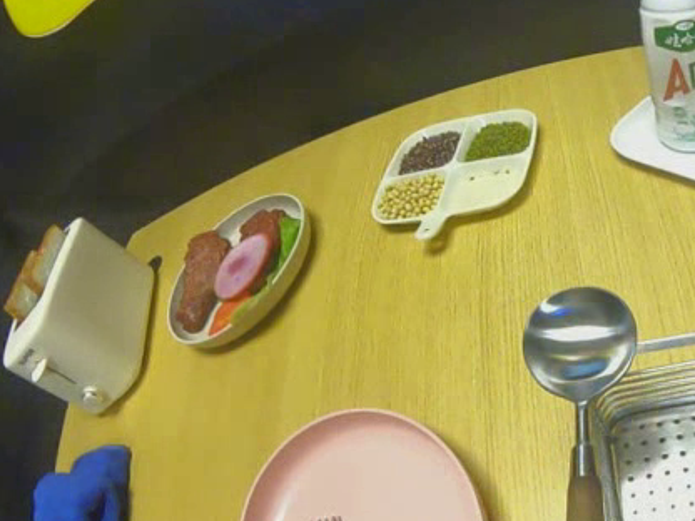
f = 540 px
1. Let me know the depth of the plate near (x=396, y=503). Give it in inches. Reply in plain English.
The depth of the plate near (x=396, y=503) is 12.5 inches.
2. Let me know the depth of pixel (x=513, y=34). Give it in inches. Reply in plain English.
The depth of pixel (x=513, y=34) is 21.5 inches.
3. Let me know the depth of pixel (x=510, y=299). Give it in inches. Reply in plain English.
The depth of pixel (x=510, y=299) is 14.9 inches.
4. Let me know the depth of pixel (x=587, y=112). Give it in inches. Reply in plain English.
The depth of pixel (x=587, y=112) is 19.0 inches.
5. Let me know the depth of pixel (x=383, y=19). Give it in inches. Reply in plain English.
The depth of pixel (x=383, y=19) is 21.9 inches.
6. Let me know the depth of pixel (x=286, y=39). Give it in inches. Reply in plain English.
The depth of pixel (x=286, y=39) is 23.4 inches.
